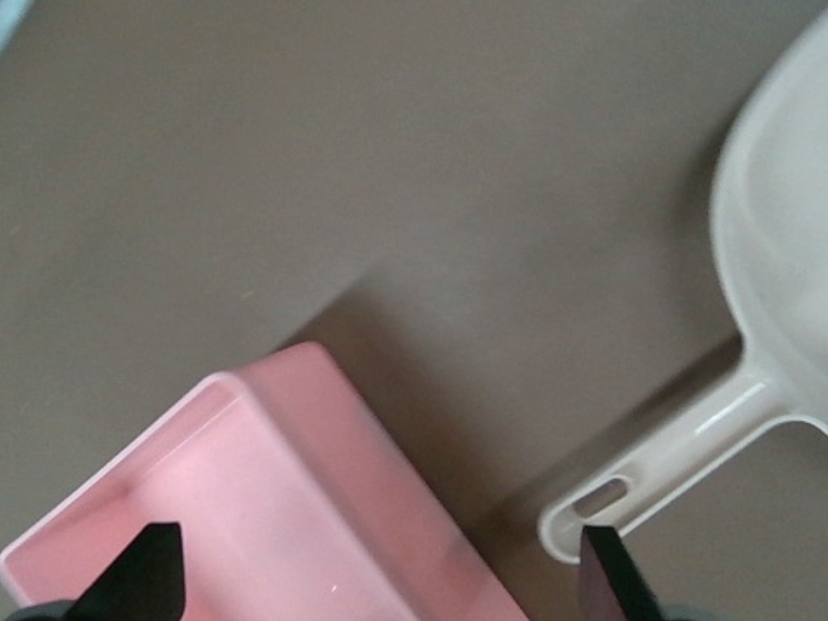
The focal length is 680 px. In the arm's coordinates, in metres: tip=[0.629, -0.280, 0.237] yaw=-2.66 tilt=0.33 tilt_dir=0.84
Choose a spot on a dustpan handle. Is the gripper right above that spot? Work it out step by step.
Dustpan handle: at (665, 468)
Spot straight below the gripper: (533, 333)
Gap right in the image ≈ 0.075 m
Gap up in the image ≈ -0.072 m
Image right, in the arm's axes = (cos(yaw), sin(yaw)) = (cos(-2.66), sin(-2.66)) = (-0.886, -0.463)
Image up, in the arm's axes = (-sin(yaw), cos(yaw)) = (0.463, -0.886)
Move = gap right · image right + gap up · image up = 0.075 · (-0.886, -0.463) + (-0.072) · (0.463, -0.886) = (-0.100, 0.029) m
New position = tip + move = (0.629, -0.280) + (-0.100, 0.029) = (0.529, -0.251) m
Length of the move = √((-0.100)² + 0.029²) = 0.104 m
Lined up (within 0.02 m)? 0.104 ≥ 0.02, so no
